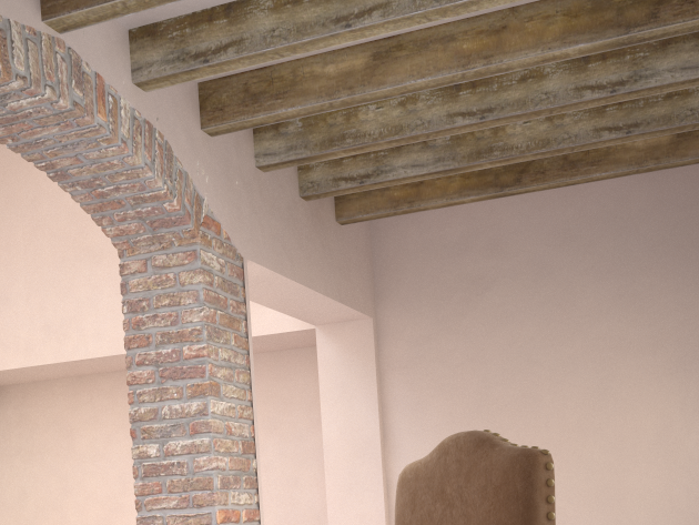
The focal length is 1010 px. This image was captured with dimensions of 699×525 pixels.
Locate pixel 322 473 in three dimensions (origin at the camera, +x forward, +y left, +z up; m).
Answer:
(7.11, 0.19, -1.48)

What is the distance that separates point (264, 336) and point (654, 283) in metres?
2.48

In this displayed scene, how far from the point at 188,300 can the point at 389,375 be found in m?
2.33

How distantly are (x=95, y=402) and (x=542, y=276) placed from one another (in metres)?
3.70

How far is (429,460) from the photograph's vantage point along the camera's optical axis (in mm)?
2228

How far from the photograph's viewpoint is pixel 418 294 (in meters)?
6.41

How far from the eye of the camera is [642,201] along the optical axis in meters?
6.06

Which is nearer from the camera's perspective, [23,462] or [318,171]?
[318,171]

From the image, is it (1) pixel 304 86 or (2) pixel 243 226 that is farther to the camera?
(2) pixel 243 226

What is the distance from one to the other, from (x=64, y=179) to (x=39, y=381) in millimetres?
4398

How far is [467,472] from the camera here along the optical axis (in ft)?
6.85

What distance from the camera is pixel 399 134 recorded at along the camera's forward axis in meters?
4.78

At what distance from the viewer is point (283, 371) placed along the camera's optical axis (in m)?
7.37

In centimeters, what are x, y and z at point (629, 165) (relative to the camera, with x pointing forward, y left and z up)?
(548, -143, 47)

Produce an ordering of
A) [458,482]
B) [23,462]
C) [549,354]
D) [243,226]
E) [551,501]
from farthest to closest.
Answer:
[23,462] → [549,354] → [243,226] → [458,482] → [551,501]

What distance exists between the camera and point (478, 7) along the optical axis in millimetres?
3671

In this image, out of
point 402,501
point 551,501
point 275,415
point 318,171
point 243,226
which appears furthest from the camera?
point 275,415

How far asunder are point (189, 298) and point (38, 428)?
4.30 m

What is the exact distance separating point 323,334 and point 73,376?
2.53 m

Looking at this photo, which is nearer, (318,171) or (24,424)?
(318,171)

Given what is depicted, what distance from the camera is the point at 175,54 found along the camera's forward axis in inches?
156

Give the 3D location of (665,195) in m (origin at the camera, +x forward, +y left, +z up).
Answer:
(6.03, -1.79, 0.35)

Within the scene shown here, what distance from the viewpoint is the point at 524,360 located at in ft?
20.0
